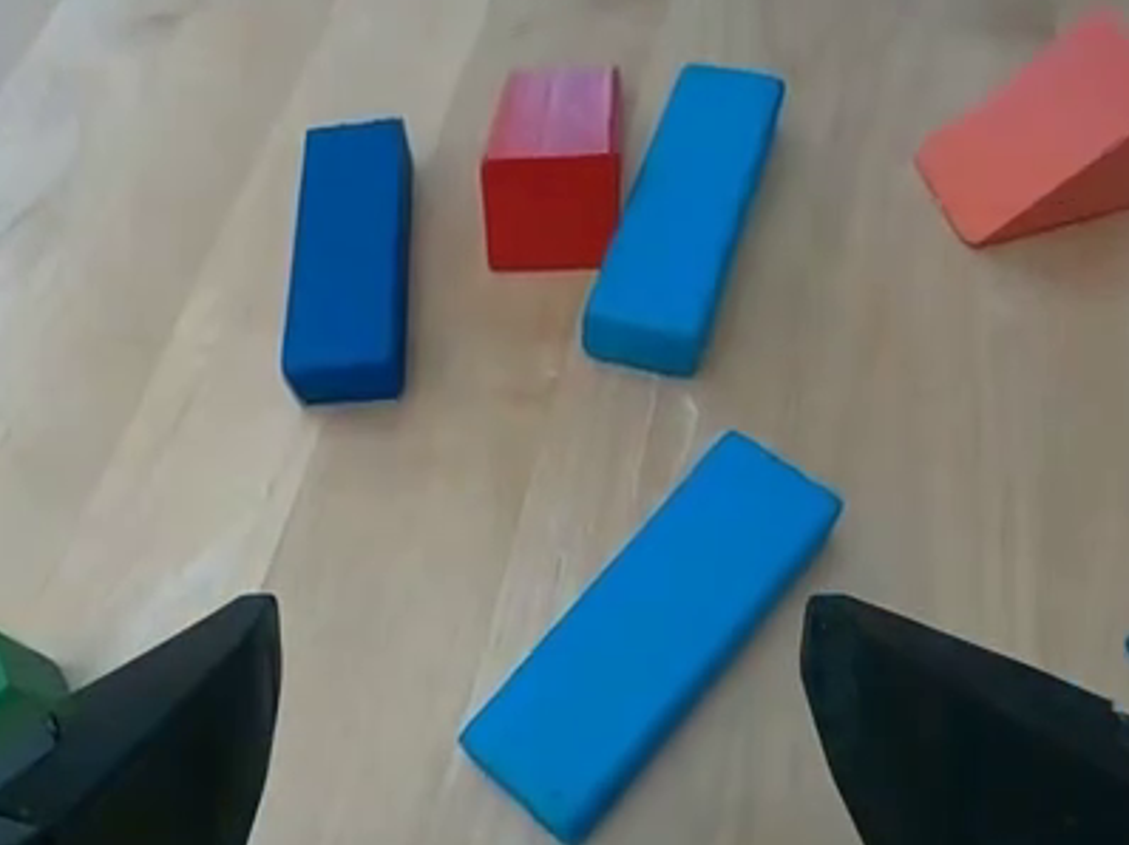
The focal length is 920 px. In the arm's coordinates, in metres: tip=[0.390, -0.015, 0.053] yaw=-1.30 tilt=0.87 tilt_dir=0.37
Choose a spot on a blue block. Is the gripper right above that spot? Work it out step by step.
Blue block: pixel (602, 690)
Going straight down, the gripper lands at: (545, 748)
Error right in the picture: about 0.010 m
Error up in the picture: about 0.009 m
Picture right, in the arm's axes = (cos(yaw), sin(yaw)) = (cos(-1.30), sin(-1.30)) = (0.267, -0.964)
Picture up, in the arm's axes = (-sin(yaw), cos(yaw)) = (0.964, 0.267)
Move = error right * picture right + error up * picture up = 0.010 * (0.267, -0.964) + 0.009 * (0.964, 0.267) = (0.011, -0.007) m
New position = tip + move = (0.390, -0.015) + (0.011, -0.007) = (0.401, -0.022) m
Distance to move = sqrt(0.011^2 + (-0.007)^2) = 0.013 m
Lined up (within 0.02 m)? 0.013 < 0.02, so yes
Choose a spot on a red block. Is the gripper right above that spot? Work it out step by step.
Red block: pixel (551, 140)
Going straight down, the gripper lands at: (545, 748)
Error right in the picture: about 0.009 m
Error up in the picture: about 0.124 m
Picture right, in the arm's axes = (cos(yaw), sin(yaw)) = (cos(-1.30), sin(-1.30)) = (0.267, -0.964)
Picture up, in the arm's axes = (-sin(yaw), cos(yaw)) = (0.964, 0.267)
Move = error right * picture right + error up * picture up = 0.009 * (0.267, -0.964) + 0.124 * (0.964, 0.267) = (0.122, 0.024) m
New position = tip + move = (0.390, -0.015) + (0.122, 0.024) = (0.512, 0.009) m
Distance to move = sqrt(0.122^2 + 0.024^2) = 0.124 m
Lined up (within 0.02 m)? 0.124 >= 0.02, so no
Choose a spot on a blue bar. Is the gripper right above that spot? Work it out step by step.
Blue bar: pixel (350, 250)
Going straight down, the gripper lands at: (545, 748)
Error right in the picture: about -0.038 m
Error up in the picture: about 0.110 m
Picture right, in the arm's axes = (cos(yaw), sin(yaw)) = (cos(-1.30), sin(-1.30)) = (0.267, -0.964)
Picture up, in the arm's axes = (-sin(yaw), cos(yaw)) = (0.964, 0.267)
Move = error right * picture right + error up * picture up = -0.038 * (0.267, -0.964) + 0.110 * (0.964, 0.267) = (0.096, 0.066) m
New position = tip + move = (0.390, -0.015) + (0.096, 0.066) = (0.486, 0.051) m
Distance to move = sqrt(0.096^2 + 0.066^2) = 0.116 m
Lined up (within 0.02 m)? 0.116 >= 0.02, so no
